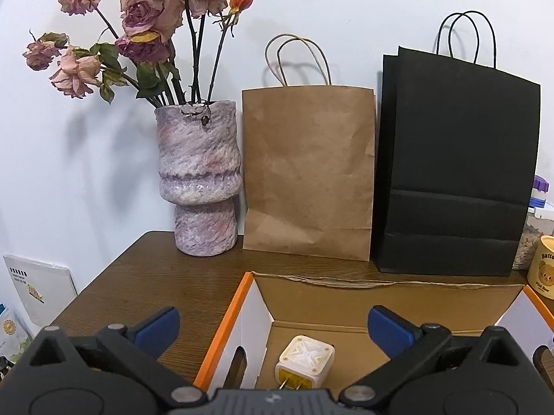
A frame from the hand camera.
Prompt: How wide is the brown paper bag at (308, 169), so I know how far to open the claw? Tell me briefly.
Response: 20.4cm wide.

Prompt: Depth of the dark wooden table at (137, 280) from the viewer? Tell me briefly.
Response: It's 40.5cm away.

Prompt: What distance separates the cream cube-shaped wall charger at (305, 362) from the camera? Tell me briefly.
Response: Approximately 23.5cm.

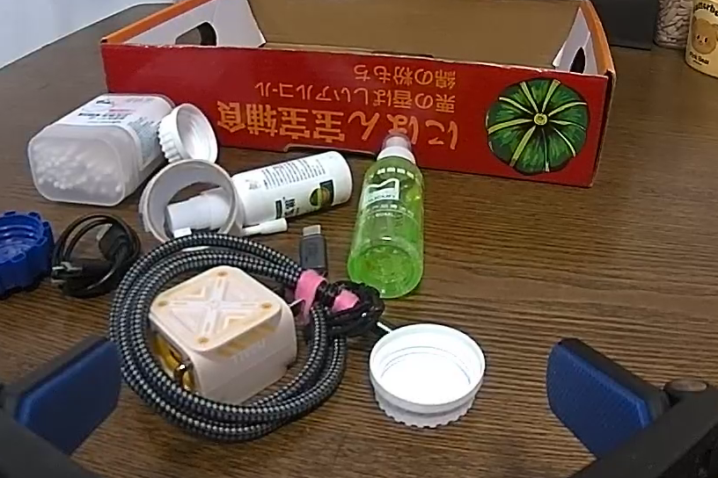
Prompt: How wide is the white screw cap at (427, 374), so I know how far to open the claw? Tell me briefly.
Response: 4.1cm wide.

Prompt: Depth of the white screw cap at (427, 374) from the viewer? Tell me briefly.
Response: It's 22.2cm away.

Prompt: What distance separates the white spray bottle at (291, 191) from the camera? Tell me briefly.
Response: Approximately 33.1cm.

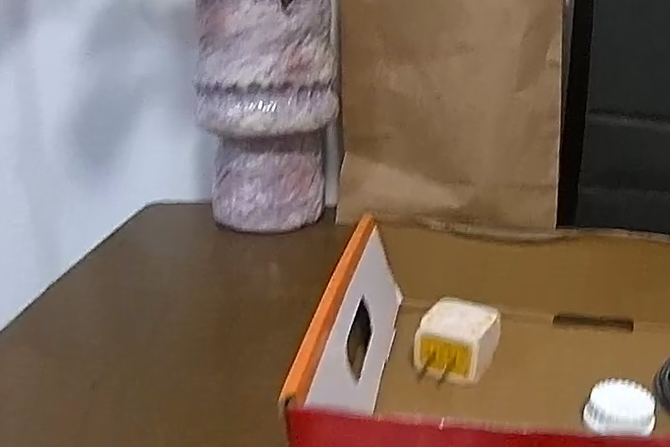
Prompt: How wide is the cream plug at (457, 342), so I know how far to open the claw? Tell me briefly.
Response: 5.0cm wide.

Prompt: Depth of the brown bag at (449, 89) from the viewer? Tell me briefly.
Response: It's 59.8cm away.

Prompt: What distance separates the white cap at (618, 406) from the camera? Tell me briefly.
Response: Approximately 35.5cm.

